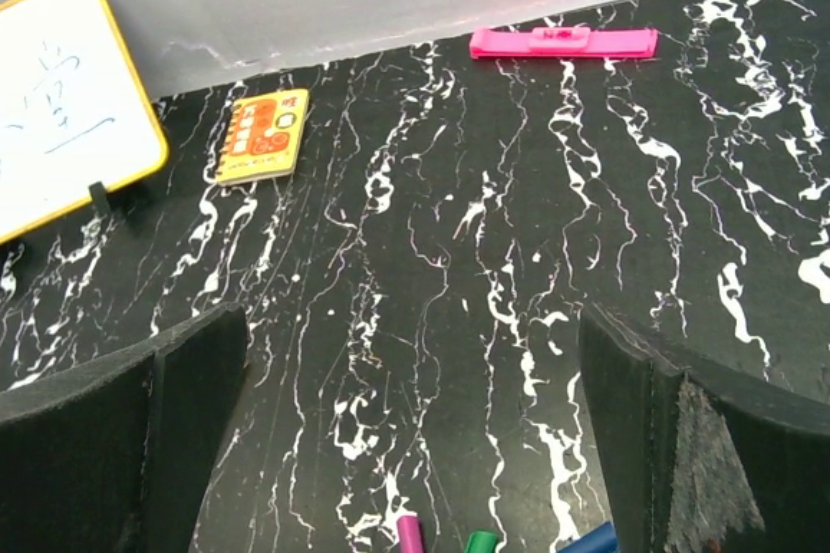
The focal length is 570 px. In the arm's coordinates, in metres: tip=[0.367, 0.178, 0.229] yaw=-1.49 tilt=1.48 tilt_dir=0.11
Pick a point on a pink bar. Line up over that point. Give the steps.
Pink bar: at (560, 43)
Spot straight below the gripper: (541, 480)
Offset right in the image ≈ 0.061 m
Offset up in the image ≈ 0.343 m
Image right, in the arm's axes = (cos(yaw), sin(yaw)) = (cos(-1.49), sin(-1.49)) = (0.081, -0.997)
Image up, in the arm's axes = (-sin(yaw), cos(yaw)) = (0.997, 0.081)
Move = offset right × image right + offset up × image up = 0.061 × (0.081, -0.997) + 0.343 × (0.997, 0.081) = (0.347, -0.033) m
Target = tip + move = (0.367, 0.178) + (0.347, -0.033) = (0.714, 0.145) m
Length of the move = √(0.347² + (-0.033)²) = 0.349 m
Already lined up (within 0.02 m)? 0.349 ≥ 0.02, so no
